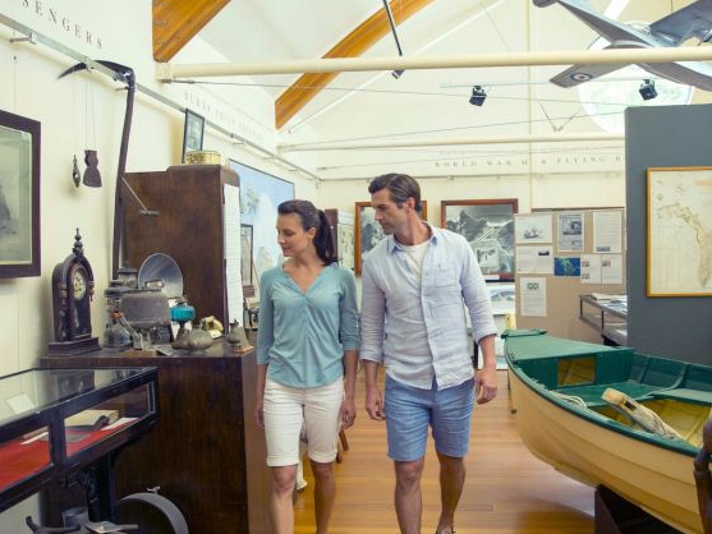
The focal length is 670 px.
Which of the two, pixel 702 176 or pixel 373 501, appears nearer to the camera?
pixel 373 501

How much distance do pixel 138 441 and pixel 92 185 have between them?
1414 millimetres

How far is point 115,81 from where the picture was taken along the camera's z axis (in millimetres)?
4133

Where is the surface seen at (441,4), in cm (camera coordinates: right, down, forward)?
(112, -342, 896)

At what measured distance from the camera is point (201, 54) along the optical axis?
568 cm

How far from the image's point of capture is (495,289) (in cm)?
1026

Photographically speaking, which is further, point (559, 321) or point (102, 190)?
point (559, 321)

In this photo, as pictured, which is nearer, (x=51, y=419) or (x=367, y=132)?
(x=51, y=419)

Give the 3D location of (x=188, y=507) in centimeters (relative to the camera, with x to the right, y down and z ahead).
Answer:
(-77, 111, 309)

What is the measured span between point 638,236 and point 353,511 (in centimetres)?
274

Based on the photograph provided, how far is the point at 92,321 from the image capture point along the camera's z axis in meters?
3.85

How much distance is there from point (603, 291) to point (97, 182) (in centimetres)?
526

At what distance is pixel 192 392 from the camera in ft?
10.1

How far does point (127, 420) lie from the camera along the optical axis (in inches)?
109

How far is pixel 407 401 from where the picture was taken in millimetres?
2702

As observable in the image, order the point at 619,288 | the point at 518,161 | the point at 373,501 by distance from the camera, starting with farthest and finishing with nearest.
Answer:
the point at 518,161 → the point at 619,288 → the point at 373,501

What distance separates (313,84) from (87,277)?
17.9ft

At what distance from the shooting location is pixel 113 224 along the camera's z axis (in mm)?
4047

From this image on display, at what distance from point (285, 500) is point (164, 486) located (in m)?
0.75

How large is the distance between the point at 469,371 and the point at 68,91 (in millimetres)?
2557

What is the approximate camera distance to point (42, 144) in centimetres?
341

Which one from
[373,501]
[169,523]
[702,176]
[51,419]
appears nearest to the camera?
[51,419]

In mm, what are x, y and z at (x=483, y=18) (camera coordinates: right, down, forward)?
(1935, -3743, 10331)
